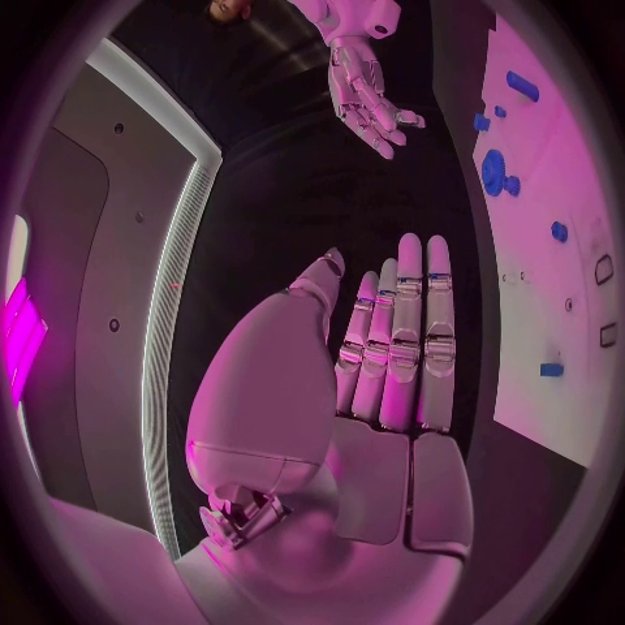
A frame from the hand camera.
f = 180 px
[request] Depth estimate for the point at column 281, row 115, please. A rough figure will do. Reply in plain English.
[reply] Seen from the camera, the point at column 281, row 115 lies at a depth of 101 centimetres.
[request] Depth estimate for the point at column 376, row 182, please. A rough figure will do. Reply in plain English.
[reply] Seen from the camera, the point at column 376, row 182 lies at a depth of 65 centimetres.
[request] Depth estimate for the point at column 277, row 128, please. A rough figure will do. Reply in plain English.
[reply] Seen from the camera, the point at column 277, row 128 lies at a depth of 105 centimetres.
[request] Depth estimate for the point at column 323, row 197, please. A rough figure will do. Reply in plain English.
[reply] Seen from the camera, the point at column 323, row 197 lies at a depth of 73 centimetres.
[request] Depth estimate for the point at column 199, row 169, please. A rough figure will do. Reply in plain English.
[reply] Seen from the camera, the point at column 199, row 169 lies at a depth of 113 centimetres.
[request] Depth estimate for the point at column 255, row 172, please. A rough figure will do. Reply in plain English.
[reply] Seen from the camera, the point at column 255, row 172 lies at a depth of 100 centimetres.
